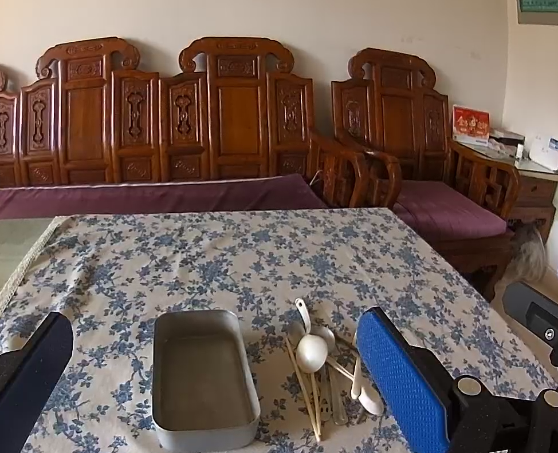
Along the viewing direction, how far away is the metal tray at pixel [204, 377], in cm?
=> 45.4 centimetres, roughly.
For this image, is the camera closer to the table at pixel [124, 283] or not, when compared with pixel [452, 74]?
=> yes
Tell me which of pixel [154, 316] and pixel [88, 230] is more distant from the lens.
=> I'd go with pixel [88, 230].
